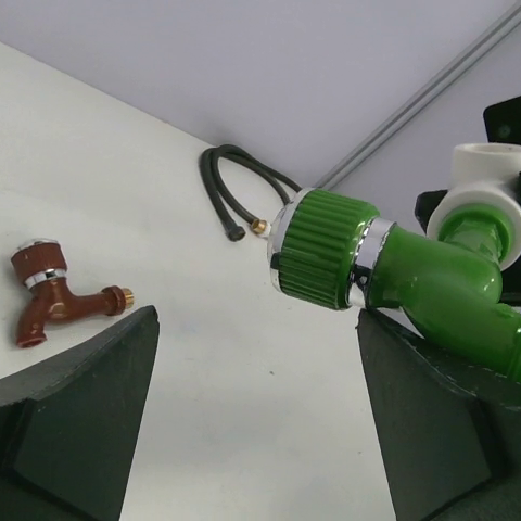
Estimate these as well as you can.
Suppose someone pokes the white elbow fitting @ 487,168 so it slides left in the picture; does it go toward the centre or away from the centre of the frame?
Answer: toward the centre
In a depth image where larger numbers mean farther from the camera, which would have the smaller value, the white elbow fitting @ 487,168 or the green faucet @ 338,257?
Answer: the green faucet
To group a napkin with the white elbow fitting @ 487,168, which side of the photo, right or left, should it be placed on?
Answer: right
